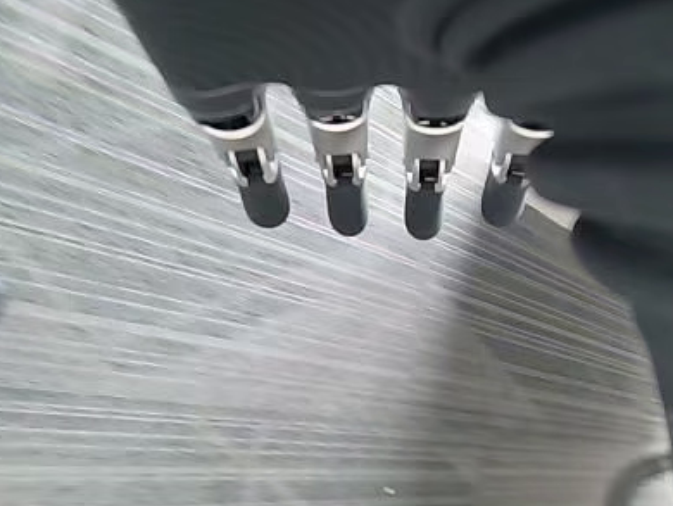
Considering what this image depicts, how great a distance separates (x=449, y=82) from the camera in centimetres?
8.7

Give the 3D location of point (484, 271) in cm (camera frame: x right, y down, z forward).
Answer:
(26.9, 3.5, 96.0)

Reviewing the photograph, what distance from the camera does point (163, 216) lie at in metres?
0.670

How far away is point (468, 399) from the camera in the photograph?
3.129 ft

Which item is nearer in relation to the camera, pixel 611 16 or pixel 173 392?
pixel 611 16

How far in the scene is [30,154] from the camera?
60.3 centimetres

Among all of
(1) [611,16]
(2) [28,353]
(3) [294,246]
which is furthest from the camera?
(3) [294,246]

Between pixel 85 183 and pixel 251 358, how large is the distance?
27.8 cm

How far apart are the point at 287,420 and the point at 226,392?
0.332ft

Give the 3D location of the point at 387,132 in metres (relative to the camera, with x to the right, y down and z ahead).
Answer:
(0.078, -0.180, 0.829)

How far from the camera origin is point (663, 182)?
5.6 centimetres

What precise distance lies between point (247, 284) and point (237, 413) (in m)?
0.172

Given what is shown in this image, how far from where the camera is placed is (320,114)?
0.480ft

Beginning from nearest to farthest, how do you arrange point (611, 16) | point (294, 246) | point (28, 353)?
point (611, 16) < point (28, 353) < point (294, 246)

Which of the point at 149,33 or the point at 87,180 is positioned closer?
the point at 149,33

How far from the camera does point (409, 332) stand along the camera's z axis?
2.858 ft

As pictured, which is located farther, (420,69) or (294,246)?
(294,246)

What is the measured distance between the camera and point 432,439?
91.0 cm

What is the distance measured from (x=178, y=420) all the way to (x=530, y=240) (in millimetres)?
706

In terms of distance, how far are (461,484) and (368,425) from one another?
270mm

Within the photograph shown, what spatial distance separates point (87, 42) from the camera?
624 millimetres

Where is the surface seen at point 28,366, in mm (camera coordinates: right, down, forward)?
(-313, 121, 611)

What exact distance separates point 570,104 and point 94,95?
0.646 m
